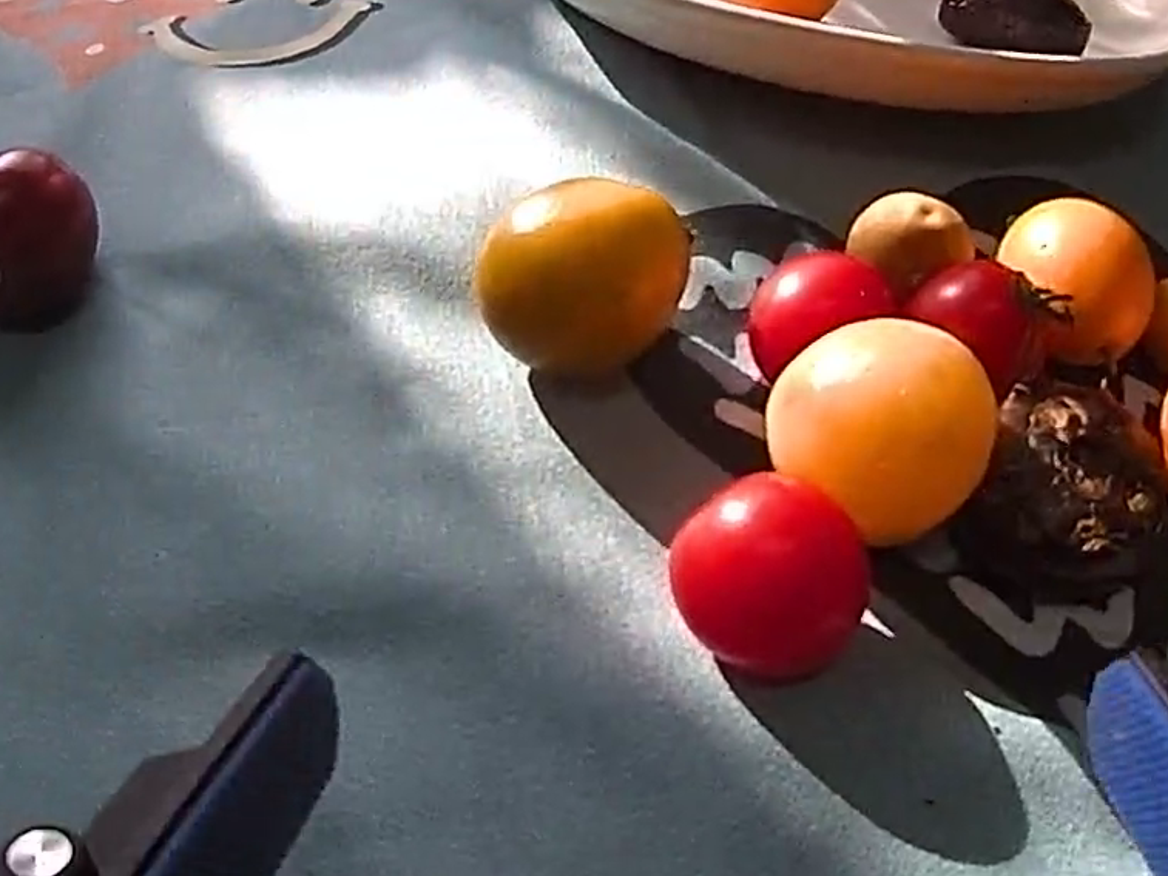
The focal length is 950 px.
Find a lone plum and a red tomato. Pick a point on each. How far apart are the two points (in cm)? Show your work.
Lone plum: pixel (20, 235), depth ≈ 16.7 cm
Red tomato: pixel (767, 569), depth ≈ 13.7 cm
Offset in the image plane ≈ 17.2 cm
Depth offset = 16.7 − 13.7 = 3.0 cm
Straight-line distance = √(offset in the image plane² + depth offset²) = √(17.2² + 3.0²) = 17.5 cm
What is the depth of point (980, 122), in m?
0.268
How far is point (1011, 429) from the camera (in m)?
0.167
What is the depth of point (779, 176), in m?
0.238
